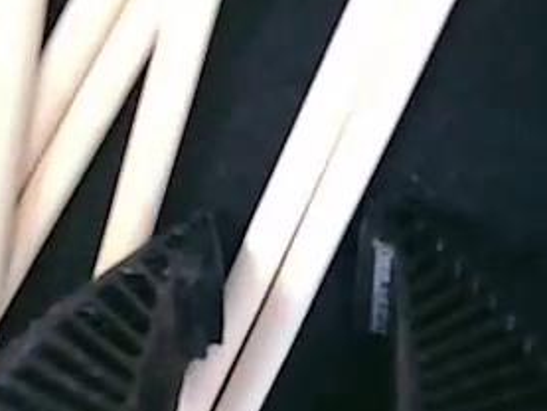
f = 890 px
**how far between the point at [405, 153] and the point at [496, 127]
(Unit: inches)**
about 0.5 in

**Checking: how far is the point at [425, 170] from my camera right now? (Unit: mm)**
about 117 mm

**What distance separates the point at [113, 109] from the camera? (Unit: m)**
about 0.113 m

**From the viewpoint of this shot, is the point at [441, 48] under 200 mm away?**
yes

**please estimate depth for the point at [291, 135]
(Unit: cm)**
about 11.4 cm

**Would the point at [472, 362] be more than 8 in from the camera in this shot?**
no

